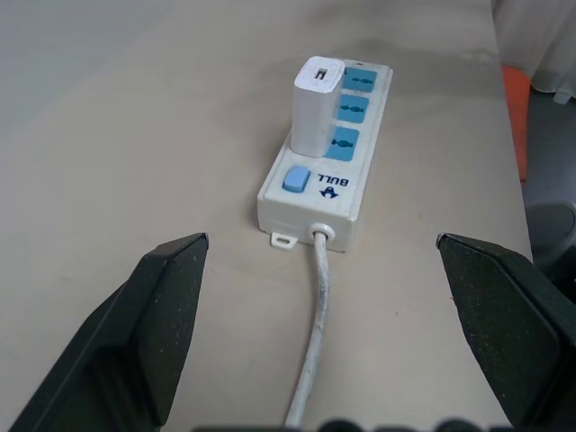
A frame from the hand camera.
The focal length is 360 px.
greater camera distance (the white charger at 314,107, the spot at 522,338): The white charger at 314,107.
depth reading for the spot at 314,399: 163 mm.
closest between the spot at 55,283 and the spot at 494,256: The spot at 494,256.
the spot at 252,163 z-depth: 259 mm.
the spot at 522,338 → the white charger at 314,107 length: 154 mm.
